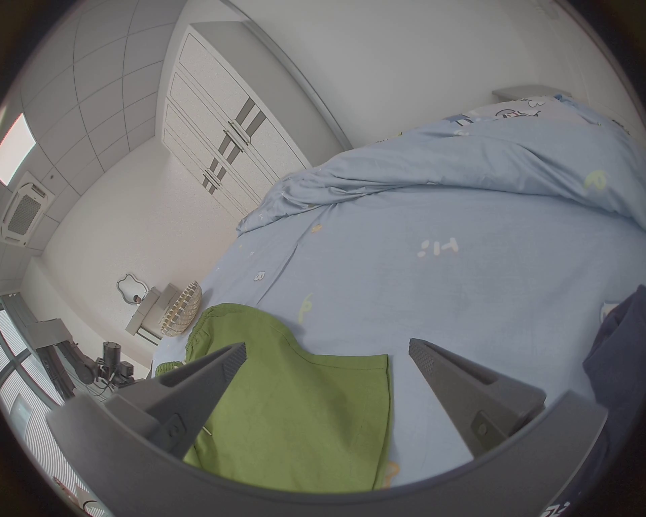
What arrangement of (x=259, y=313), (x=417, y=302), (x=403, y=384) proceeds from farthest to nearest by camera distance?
(x=259, y=313), (x=417, y=302), (x=403, y=384)

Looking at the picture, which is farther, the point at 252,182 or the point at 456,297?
the point at 252,182

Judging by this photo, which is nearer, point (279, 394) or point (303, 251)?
point (279, 394)

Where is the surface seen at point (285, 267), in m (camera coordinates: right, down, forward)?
(-0.084, 0.020, 0.398)

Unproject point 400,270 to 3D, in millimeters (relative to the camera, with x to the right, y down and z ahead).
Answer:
(99, 15, 208)

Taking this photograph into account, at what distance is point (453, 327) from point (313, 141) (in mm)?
1321

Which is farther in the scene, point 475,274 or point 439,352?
point 475,274

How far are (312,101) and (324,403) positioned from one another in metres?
1.69

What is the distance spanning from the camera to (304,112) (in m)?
1.04

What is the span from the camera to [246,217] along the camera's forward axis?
3.666ft

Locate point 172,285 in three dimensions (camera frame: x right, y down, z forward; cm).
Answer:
(-243.3, 44.4, 226.9)

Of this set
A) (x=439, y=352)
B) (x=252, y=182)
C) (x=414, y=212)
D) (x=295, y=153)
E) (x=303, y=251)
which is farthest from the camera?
(x=252, y=182)

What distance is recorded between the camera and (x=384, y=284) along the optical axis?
208 mm

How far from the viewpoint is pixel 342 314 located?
0.21 m

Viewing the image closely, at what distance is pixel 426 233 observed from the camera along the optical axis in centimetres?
22.2

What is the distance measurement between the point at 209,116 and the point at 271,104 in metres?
0.61

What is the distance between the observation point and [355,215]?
1.227 ft

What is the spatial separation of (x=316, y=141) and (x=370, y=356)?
1.34 m

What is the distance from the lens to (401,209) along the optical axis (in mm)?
289

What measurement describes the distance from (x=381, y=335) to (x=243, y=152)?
155.1cm

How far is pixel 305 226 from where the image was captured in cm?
50.5

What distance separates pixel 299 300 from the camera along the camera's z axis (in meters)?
0.29

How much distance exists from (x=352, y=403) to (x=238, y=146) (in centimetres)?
161.0
